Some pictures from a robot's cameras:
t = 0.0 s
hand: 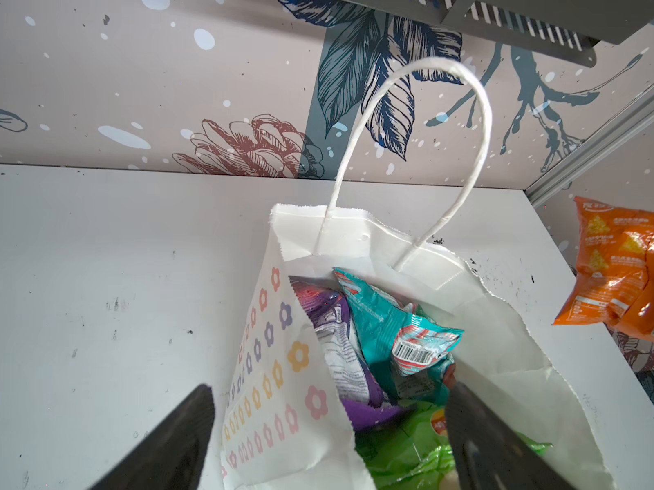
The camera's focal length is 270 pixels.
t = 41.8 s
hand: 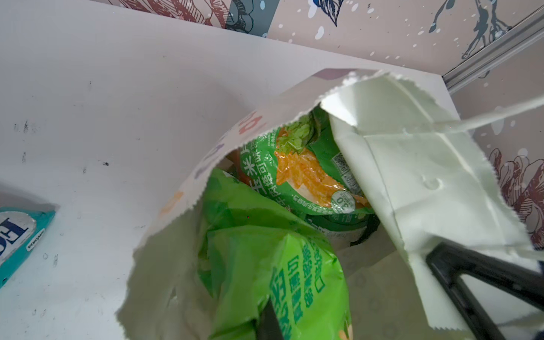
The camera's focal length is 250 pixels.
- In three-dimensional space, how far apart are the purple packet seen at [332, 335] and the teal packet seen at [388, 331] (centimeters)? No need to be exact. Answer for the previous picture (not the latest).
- 5cm.
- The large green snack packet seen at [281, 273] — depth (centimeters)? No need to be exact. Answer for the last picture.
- 10cm.
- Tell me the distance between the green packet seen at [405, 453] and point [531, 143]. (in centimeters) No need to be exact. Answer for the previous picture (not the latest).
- 68cm.
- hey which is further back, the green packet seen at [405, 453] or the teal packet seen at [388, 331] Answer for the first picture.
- The teal packet.
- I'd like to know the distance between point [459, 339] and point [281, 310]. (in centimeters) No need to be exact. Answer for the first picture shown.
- 16cm.
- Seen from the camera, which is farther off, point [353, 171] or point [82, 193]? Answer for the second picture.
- Point [82, 193].
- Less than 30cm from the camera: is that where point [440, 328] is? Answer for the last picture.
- Yes.
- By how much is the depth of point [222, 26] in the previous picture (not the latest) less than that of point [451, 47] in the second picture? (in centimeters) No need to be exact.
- 32cm.
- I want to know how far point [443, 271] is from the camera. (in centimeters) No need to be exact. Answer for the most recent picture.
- 15cm.
